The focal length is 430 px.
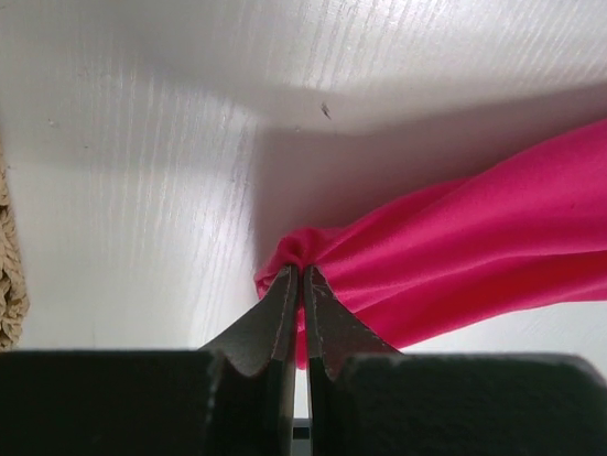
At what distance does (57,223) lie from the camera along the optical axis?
0.624 feet

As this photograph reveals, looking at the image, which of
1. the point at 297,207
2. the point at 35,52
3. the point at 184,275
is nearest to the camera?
the point at 35,52

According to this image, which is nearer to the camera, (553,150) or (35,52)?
(35,52)

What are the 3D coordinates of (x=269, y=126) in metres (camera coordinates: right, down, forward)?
(-0.013, -0.040, 0.169)

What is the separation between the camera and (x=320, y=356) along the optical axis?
0.238 feet

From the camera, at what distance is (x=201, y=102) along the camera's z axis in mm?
159

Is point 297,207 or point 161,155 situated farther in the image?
point 297,207

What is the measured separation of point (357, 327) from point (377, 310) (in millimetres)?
143

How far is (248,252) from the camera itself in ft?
0.71

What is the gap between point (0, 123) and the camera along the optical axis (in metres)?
0.16

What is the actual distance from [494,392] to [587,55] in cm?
18.0

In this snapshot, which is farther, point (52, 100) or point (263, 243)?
point (263, 243)

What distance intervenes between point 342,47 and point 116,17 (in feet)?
0.25

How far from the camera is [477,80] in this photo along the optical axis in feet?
0.54

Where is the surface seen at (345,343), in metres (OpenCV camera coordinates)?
(0.008, 0.022, 0.081)

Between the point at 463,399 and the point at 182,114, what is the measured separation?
0.15m

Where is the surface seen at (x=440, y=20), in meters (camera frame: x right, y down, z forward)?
(0.047, -0.072, 0.147)

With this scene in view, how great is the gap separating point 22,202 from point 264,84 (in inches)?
4.51

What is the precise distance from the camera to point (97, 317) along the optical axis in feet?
0.78

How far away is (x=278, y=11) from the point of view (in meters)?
0.14

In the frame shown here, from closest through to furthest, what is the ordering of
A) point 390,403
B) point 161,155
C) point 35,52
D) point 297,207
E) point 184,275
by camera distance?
point 390,403 < point 35,52 < point 161,155 < point 297,207 < point 184,275

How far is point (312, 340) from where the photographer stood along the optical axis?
84 mm

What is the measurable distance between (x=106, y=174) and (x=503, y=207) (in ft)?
0.55
